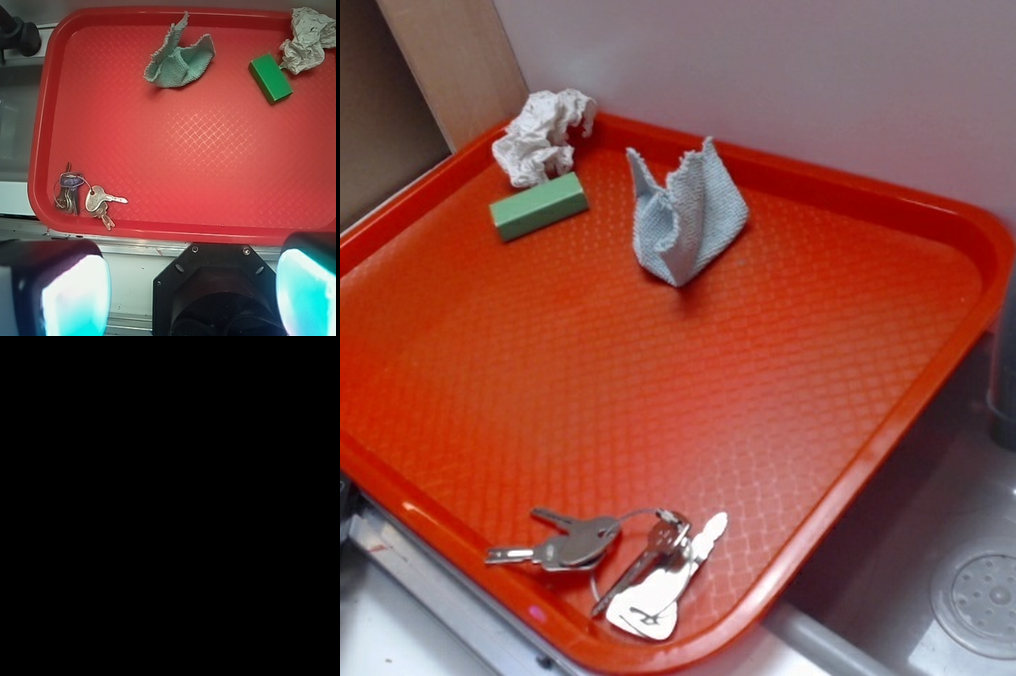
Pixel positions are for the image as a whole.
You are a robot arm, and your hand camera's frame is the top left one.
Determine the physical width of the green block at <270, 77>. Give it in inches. About 1.4 inches, judging by the image.
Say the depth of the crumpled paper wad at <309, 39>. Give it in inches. 11.2 inches, roughly.
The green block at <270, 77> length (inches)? It measures roughly 2.5 inches.
